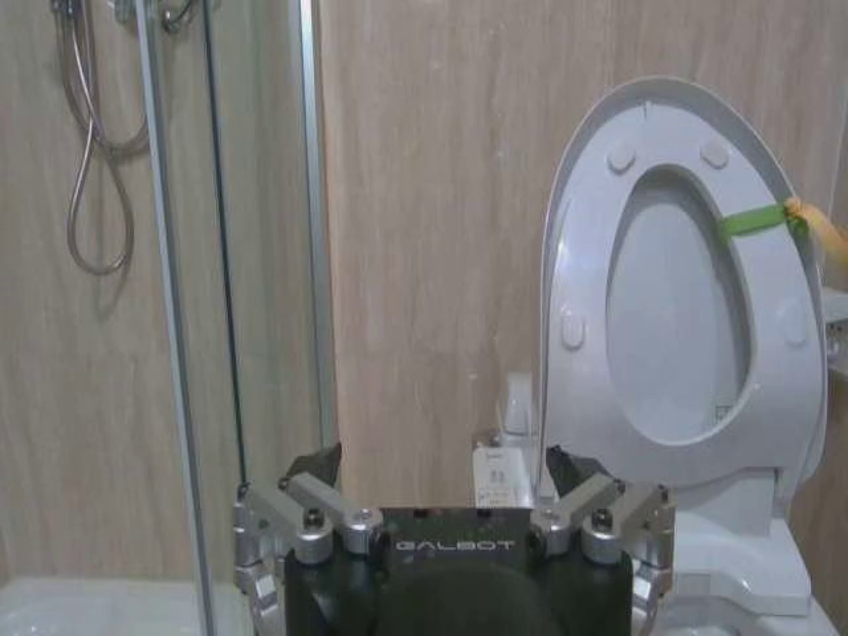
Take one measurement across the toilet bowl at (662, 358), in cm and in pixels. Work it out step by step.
True size ≈ 38.3 cm
Endpoints: (541, 363), (824, 353)
Size in the image = √((824 - 541)² + (363 - 353)²) = 283 px
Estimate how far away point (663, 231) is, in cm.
66.0
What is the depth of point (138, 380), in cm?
105.2
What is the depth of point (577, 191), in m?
0.649
